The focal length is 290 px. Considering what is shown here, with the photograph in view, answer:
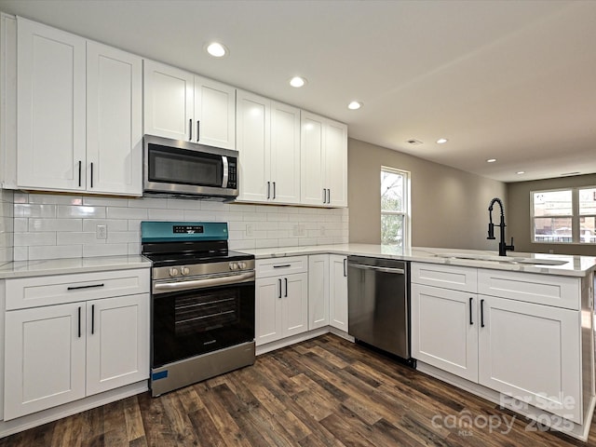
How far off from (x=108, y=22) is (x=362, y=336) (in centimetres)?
308

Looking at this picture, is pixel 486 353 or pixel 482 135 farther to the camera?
pixel 482 135

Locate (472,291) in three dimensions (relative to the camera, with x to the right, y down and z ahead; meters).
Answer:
(1.19, 0.46, 1.99)

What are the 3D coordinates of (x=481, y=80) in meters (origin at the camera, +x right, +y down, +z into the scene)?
(1.61, -1.25, 2.57)

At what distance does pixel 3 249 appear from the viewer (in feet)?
6.09

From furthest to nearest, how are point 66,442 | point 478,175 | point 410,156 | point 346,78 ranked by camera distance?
1. point 478,175
2. point 410,156
3. point 346,78
4. point 66,442

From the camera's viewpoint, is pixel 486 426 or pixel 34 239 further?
pixel 34 239

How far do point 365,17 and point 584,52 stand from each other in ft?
5.65

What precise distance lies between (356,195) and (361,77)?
77.2 inches

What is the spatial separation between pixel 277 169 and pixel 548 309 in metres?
2.36

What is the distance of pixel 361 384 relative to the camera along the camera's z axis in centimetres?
215

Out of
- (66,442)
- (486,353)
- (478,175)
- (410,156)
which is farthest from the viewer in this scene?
(478,175)

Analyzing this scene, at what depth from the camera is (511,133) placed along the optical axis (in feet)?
13.1

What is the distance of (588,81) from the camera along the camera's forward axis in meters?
2.57

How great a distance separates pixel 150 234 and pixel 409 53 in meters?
2.48

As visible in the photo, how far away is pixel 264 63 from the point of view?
2.34 meters

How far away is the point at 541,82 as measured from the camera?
2590 millimetres

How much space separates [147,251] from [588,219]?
984 cm

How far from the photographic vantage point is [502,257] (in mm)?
2160

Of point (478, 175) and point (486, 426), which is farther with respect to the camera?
point (478, 175)

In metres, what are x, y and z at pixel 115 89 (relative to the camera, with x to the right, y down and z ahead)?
(-1.34, -0.98, 2.14)

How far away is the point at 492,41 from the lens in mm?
2025

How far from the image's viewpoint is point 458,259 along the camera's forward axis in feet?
6.98
